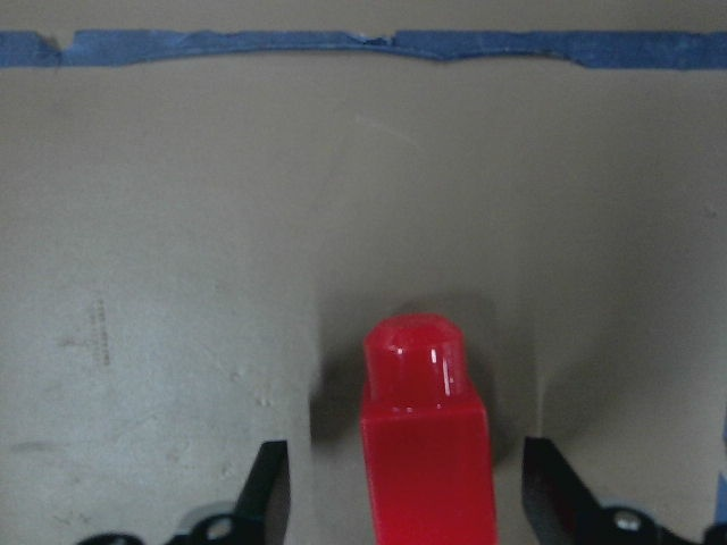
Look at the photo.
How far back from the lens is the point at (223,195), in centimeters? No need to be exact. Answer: about 15 cm
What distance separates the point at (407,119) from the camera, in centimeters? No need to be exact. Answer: about 15 cm
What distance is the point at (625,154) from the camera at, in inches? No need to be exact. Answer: about 6 in
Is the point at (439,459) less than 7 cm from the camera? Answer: no
